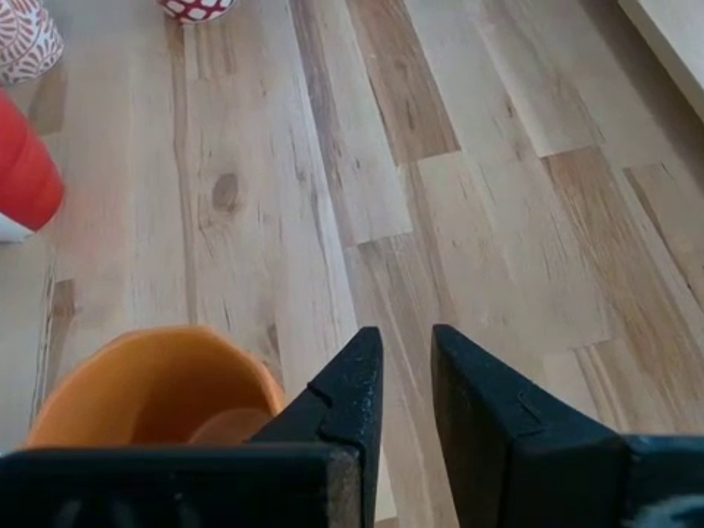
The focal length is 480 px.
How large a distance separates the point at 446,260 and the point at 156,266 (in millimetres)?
174

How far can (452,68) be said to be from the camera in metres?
0.334

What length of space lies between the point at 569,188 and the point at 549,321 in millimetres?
86

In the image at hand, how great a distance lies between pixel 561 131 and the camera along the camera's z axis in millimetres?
299

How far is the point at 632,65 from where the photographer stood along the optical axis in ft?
1.037

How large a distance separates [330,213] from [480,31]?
0.184 meters

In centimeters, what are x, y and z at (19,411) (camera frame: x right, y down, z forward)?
(-18.1, 8.0, 26.1)

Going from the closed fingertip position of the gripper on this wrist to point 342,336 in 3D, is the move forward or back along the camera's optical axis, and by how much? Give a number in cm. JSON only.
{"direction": "forward", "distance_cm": 15.0}

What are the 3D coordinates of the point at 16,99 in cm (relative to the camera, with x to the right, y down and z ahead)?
(-25.9, -12.8, 37.1)

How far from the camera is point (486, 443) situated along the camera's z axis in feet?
0.228

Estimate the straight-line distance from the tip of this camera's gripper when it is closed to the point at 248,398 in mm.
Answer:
143

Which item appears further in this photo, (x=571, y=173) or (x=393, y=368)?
(x=571, y=173)

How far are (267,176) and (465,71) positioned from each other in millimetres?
157

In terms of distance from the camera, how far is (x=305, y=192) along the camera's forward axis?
0.302 metres

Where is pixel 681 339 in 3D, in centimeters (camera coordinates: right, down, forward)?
(16.7, 3.8, 23.6)

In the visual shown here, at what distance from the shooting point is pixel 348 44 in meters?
0.356

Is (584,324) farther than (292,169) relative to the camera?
No

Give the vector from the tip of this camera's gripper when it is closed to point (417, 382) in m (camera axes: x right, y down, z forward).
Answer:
(0.021, 0.042, 0.134)

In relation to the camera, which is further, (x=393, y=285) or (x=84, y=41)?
(x=84, y=41)

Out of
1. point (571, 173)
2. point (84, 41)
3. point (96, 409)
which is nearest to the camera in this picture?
point (96, 409)

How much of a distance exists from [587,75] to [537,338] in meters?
0.191

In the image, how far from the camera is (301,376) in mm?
252

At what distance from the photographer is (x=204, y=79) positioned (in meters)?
0.357

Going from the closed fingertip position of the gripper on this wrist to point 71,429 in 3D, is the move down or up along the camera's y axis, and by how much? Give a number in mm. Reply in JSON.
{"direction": "down", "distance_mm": 39}

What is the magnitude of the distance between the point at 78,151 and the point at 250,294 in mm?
178

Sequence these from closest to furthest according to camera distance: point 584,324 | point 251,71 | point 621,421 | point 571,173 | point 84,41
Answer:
point 621,421
point 584,324
point 571,173
point 251,71
point 84,41

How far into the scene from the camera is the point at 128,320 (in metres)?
0.278
